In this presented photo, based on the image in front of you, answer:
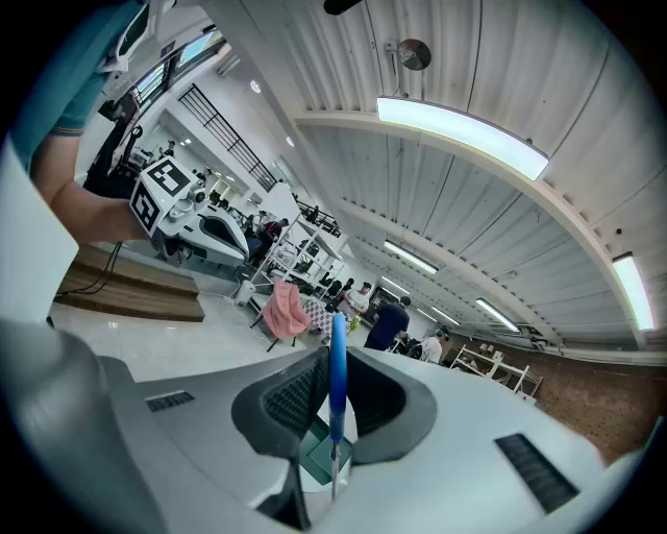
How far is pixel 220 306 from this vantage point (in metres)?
2.174

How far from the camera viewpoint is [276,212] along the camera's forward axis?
8086 millimetres

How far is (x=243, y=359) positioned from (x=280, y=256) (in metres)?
1.978

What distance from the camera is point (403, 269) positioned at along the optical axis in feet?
17.296

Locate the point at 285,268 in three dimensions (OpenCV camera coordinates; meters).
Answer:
(-0.991, -0.009, 2.872)

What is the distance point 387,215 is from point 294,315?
2.684m

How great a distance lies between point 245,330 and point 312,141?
3228 millimetres

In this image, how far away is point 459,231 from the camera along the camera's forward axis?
6.880ft

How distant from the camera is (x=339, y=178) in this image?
291.3cm

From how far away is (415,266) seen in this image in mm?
4458

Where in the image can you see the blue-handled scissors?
[337, 359]

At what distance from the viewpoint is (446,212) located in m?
1.968

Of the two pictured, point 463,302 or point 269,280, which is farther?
point 463,302

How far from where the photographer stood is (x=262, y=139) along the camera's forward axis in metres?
6.228

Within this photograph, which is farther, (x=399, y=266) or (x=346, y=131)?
(x=399, y=266)

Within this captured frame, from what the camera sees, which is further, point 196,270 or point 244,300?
point 244,300

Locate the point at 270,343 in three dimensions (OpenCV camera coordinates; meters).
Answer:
(-1.079, 1.198, 2.275)

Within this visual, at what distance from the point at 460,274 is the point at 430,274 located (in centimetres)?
159.5
